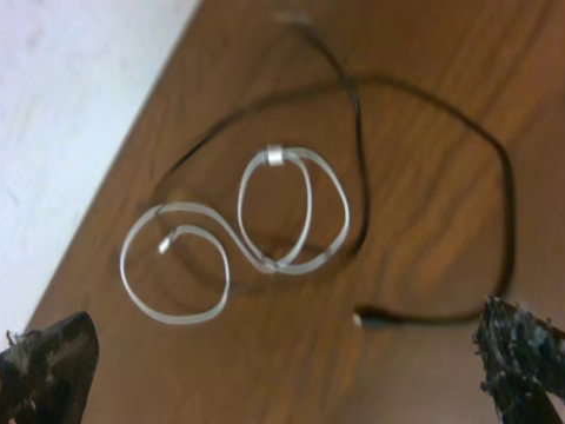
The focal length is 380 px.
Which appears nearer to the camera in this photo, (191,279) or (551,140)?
(551,140)

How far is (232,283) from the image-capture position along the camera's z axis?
372 mm

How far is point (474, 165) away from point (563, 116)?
2.51 inches

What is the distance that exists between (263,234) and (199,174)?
9.7 centimetres

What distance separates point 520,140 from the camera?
0.276 metres

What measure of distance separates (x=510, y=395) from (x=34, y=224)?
1.543 feet

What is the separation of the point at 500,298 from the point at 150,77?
400 mm

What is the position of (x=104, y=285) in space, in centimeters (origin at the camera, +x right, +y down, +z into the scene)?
(-21.0, 8.7, 44.6)

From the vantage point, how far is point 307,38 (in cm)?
35.1

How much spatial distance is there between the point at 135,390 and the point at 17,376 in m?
0.405

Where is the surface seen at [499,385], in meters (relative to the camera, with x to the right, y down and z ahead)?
(0.050, 0.040, 0.088)

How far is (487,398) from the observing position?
0.909 ft

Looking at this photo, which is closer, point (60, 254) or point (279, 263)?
point (279, 263)

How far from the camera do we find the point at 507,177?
0.914 feet

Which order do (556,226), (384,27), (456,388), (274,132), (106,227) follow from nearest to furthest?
(556,226), (456,388), (384,27), (274,132), (106,227)

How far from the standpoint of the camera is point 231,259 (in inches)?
14.71

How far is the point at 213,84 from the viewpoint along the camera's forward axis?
0.393m

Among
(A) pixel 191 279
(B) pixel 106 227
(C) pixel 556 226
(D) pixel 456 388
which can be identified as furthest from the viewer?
(B) pixel 106 227

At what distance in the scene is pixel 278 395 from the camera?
1.135 feet

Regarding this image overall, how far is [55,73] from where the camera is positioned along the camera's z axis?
1.132ft

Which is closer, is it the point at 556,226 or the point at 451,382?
the point at 556,226

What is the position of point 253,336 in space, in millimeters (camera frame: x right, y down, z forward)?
(-27, 117, 360)

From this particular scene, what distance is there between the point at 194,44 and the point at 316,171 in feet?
0.658
